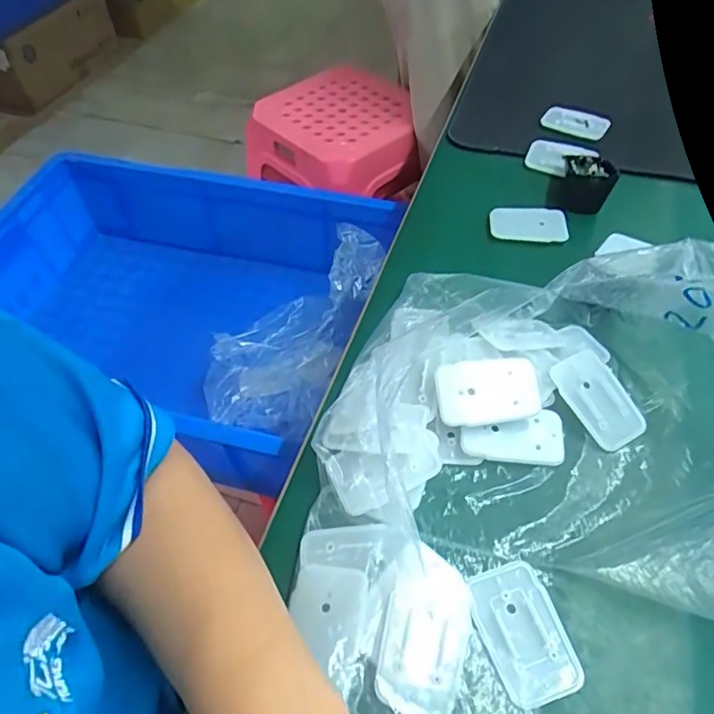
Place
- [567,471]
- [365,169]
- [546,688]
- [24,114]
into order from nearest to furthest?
[546,688] → [567,471] → [365,169] → [24,114]

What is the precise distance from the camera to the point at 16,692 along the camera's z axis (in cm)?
16.9

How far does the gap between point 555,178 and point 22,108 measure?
2.223 metres

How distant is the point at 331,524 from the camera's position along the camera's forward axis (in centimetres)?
34.3

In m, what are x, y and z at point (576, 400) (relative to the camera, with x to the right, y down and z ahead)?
(0.155, 0.031, 0.386)

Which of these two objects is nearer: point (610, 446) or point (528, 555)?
point (528, 555)

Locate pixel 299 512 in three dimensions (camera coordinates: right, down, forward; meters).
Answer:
(-0.036, 0.098, 0.345)

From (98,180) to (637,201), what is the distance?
0.727 metres

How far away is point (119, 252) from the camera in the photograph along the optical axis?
0.897m

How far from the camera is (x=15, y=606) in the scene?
0.588 ft

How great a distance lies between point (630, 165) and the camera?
55.7 cm

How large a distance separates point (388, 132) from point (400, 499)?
84.3 cm

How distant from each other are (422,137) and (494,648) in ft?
2.970

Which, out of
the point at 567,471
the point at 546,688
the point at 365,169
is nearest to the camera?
the point at 546,688

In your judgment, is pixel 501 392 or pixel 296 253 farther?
pixel 296 253

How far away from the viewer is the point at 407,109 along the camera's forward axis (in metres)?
1.027

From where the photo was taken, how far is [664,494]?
0.347m

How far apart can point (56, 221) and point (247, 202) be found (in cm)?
30.0

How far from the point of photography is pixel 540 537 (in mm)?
337

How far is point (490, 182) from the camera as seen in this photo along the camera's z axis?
556 mm

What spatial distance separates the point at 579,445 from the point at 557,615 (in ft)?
0.373

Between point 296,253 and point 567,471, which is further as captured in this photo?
point 296,253

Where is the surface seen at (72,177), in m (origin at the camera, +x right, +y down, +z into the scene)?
(-0.424, -0.267, 0.815)
